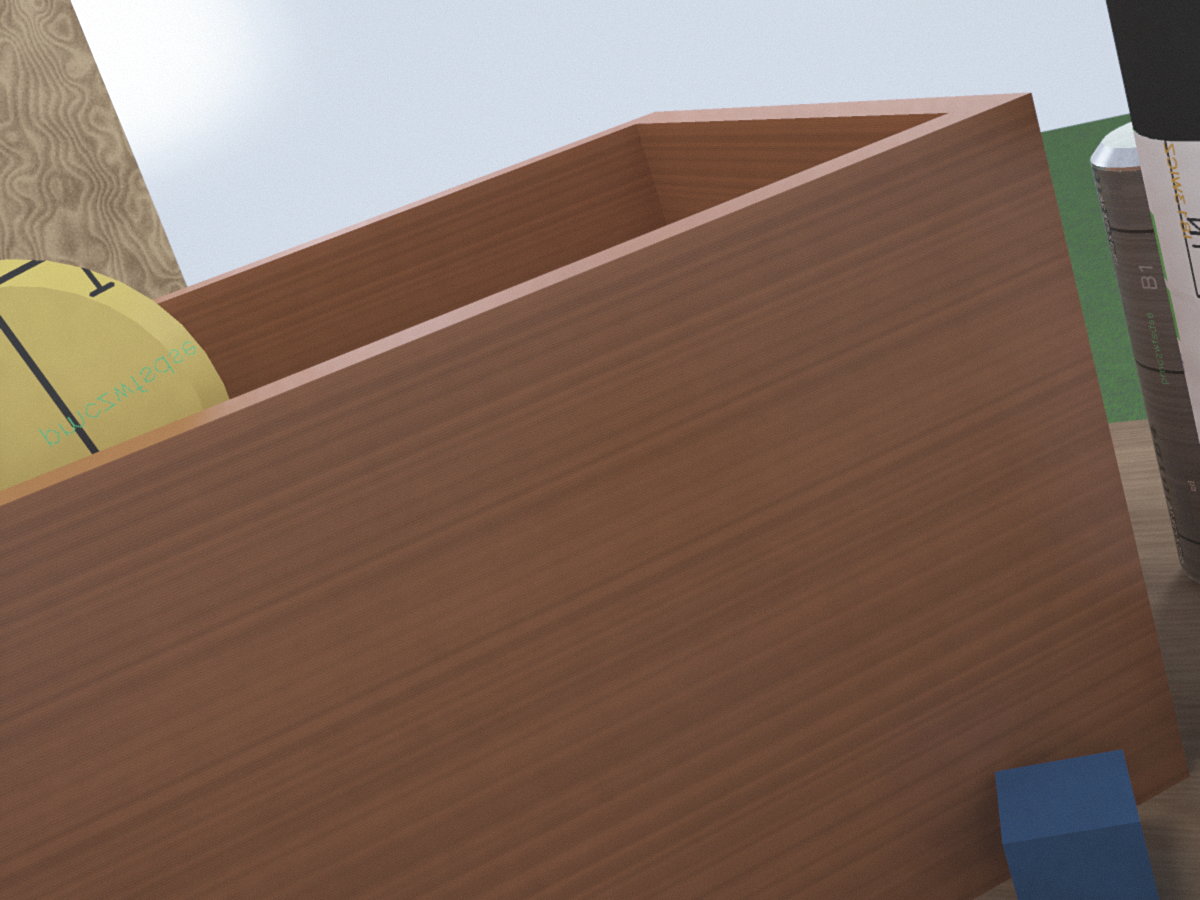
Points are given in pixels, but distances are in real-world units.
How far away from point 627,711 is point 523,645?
28 millimetres

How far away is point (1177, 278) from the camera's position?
1.114ft

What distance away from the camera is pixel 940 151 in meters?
0.33

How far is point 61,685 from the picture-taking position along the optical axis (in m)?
0.28

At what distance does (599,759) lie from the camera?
0.33m

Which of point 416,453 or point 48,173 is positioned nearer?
point 416,453

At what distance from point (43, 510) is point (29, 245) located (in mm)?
522

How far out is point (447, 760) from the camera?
31.4cm

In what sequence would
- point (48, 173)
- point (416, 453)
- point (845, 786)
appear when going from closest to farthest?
1. point (416, 453)
2. point (845, 786)
3. point (48, 173)

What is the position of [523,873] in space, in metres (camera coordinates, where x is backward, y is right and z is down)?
(-0.324, -0.016, 0.086)

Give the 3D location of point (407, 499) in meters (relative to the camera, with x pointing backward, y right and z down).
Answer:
(-0.301, -0.036, 0.009)

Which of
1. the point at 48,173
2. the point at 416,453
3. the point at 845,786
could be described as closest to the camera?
the point at 416,453

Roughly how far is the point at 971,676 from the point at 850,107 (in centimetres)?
14.2

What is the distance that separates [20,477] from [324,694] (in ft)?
0.24

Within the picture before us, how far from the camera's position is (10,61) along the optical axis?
759 millimetres

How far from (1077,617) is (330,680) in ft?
0.56

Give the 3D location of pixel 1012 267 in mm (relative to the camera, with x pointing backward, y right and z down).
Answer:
(-342, 88, -39)

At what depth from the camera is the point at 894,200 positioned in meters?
0.33

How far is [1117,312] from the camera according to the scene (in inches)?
116.27

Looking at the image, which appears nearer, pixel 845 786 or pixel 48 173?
pixel 845 786

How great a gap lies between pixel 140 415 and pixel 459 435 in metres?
0.07

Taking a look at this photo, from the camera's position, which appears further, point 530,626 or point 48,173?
point 48,173

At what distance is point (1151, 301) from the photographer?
1.419ft
